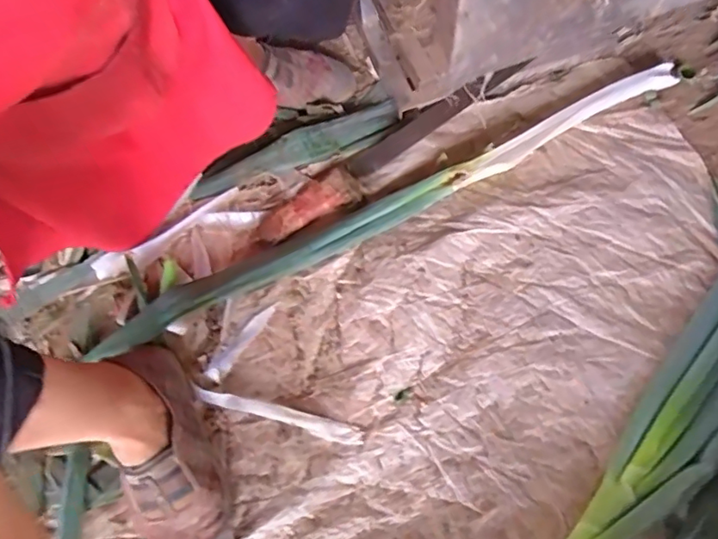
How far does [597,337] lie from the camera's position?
1.892 ft

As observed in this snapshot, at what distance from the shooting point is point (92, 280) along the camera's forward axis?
2.084 ft

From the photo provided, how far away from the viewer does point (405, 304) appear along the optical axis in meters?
0.598

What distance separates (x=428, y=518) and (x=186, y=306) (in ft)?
1.062

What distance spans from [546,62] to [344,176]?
0.301m

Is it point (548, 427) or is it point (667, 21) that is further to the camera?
point (667, 21)

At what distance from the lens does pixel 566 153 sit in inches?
26.69

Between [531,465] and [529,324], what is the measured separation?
0.146 metres

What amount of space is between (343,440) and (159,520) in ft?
0.598

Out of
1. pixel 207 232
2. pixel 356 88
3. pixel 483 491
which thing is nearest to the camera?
pixel 483 491

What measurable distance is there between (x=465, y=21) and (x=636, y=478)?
436mm

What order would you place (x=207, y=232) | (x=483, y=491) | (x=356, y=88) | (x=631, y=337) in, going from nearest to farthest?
(x=483, y=491), (x=631, y=337), (x=207, y=232), (x=356, y=88)

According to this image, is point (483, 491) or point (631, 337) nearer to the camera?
point (483, 491)

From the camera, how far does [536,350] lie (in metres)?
0.573

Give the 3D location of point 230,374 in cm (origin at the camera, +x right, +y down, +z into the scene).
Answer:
(-13.9, 11.3, 57.9)

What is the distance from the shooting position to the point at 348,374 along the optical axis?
1.883 feet

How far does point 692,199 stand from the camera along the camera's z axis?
0.642 meters

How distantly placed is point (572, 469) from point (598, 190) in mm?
325

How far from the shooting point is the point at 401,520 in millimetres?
514

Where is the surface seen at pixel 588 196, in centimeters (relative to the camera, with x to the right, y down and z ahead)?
(27.6, -8.7, 64.4)

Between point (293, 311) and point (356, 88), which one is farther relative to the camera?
point (356, 88)

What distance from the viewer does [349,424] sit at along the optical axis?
21.65 inches

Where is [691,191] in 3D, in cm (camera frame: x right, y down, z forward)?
(40.1, -9.4, 64.6)
